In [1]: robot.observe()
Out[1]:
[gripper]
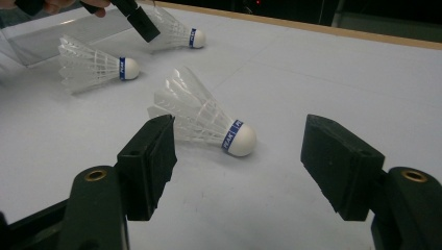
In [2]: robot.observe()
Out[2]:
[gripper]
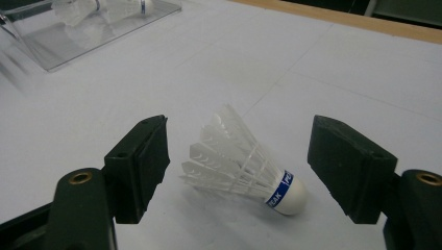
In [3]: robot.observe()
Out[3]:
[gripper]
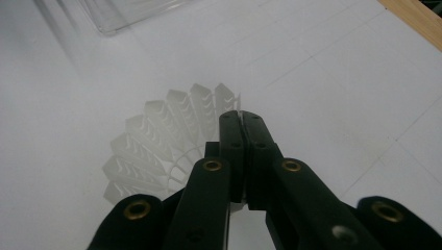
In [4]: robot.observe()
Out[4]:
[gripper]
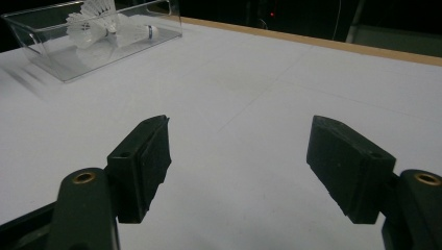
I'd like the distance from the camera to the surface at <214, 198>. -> 172 mm
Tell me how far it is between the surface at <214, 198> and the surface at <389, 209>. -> 123 mm
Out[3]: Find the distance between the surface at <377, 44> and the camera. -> 269 mm
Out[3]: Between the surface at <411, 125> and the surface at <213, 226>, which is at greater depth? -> the surface at <411, 125>
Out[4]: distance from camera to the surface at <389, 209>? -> 66 mm
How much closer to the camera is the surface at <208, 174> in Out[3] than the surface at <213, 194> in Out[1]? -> 84 mm
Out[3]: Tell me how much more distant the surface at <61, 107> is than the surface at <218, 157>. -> 113 mm
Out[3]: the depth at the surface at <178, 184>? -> 180 mm
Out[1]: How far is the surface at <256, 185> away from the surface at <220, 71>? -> 171 mm
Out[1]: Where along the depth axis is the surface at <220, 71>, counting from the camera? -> 286 mm
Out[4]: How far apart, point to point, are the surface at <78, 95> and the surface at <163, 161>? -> 275 mm
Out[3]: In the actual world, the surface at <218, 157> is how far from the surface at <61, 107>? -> 178 mm
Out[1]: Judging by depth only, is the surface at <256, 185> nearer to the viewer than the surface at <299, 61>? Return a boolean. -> true
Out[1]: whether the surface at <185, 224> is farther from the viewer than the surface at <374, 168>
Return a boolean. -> true
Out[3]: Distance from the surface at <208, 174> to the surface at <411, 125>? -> 255 mm
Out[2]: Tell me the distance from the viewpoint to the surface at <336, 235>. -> 142 mm
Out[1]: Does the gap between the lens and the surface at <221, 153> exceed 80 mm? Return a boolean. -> true
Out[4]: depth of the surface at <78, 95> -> 303 mm
